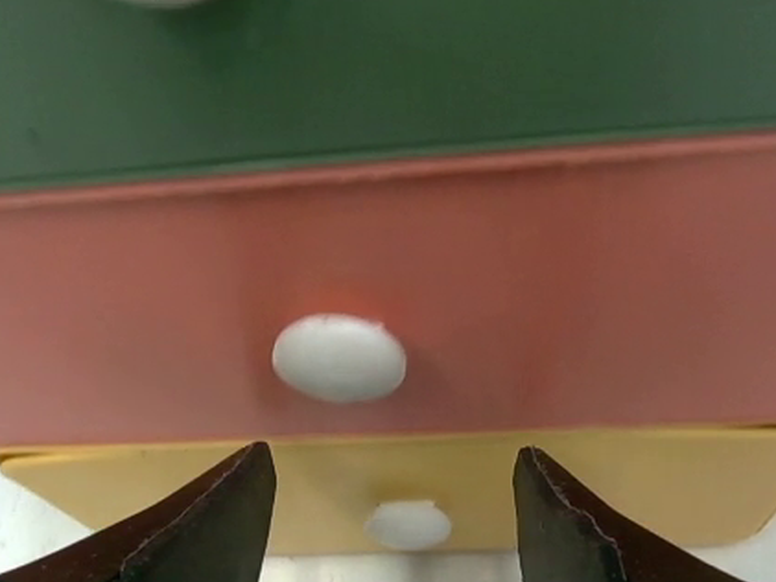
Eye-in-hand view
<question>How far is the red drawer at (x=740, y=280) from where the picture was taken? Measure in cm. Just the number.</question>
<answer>10.1</answer>
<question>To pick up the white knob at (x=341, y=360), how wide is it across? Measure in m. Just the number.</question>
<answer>0.021</answer>
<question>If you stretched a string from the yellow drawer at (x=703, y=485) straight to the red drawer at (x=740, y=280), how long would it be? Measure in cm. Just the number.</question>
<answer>7.3</answer>
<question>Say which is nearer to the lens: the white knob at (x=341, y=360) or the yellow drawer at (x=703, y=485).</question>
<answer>white knob</answer>
